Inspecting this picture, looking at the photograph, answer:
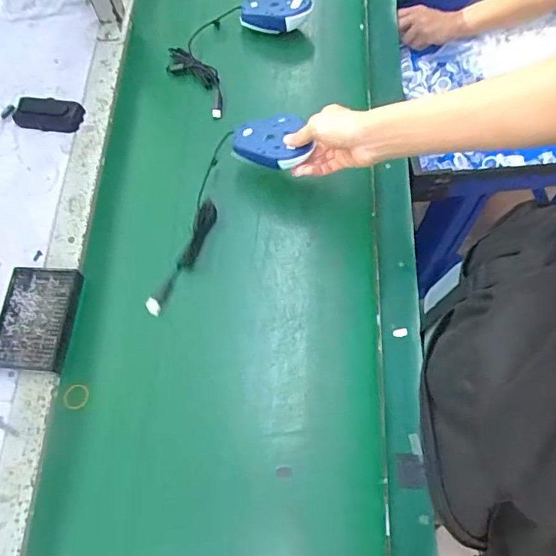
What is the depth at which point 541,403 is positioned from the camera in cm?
29.2

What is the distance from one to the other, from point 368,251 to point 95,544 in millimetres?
471

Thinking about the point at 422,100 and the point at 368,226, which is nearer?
the point at 422,100

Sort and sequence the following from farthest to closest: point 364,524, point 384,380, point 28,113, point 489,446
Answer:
point 28,113, point 384,380, point 364,524, point 489,446

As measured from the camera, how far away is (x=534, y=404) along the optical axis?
298 mm

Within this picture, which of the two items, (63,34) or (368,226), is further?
(63,34)

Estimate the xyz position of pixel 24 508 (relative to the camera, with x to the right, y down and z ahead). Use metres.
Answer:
(-0.290, 0.263, 0.557)

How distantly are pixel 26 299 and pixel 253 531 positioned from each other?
1.327 feet

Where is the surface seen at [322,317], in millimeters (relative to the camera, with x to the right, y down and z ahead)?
(57, 50, 624)

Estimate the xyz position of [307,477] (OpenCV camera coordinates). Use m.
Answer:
(0.034, 0.225, 0.555)

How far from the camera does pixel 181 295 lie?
2.099 ft

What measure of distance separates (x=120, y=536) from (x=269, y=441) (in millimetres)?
190

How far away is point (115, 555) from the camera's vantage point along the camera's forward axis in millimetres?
525

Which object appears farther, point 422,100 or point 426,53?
point 426,53

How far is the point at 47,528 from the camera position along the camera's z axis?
541 millimetres

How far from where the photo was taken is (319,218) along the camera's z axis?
68.3 centimetres

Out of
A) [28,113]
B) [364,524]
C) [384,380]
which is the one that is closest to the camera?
[364,524]

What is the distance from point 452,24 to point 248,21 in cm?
43.0

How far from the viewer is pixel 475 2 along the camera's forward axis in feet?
3.181

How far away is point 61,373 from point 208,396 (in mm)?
190

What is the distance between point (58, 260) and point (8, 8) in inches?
19.25

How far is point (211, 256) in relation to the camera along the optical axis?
2.182 feet

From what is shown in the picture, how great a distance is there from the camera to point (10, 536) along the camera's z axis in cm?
54.6
